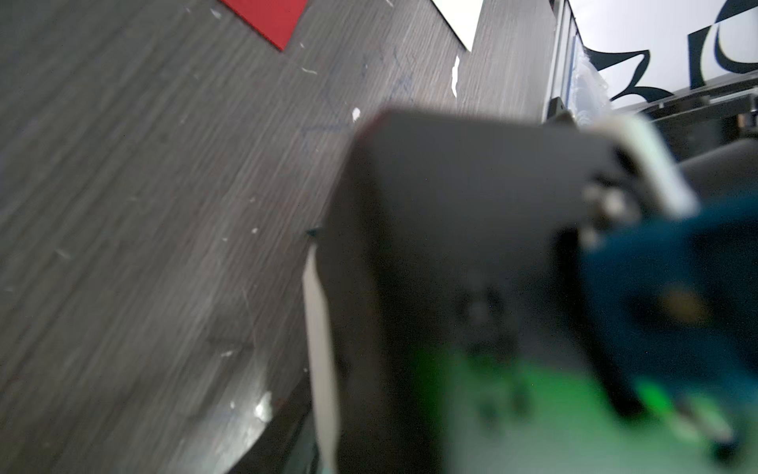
- how much distance between gripper fingers and the red envelope
Reply in plain English.
- From the fingertips, the distance to the red envelope comes to 148 mm.
